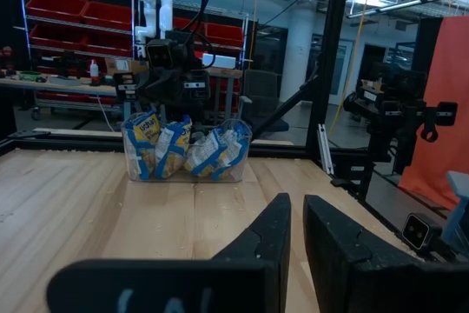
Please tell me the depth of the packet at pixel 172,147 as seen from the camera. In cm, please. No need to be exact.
about 54 cm
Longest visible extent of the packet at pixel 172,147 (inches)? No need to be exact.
about 5 in
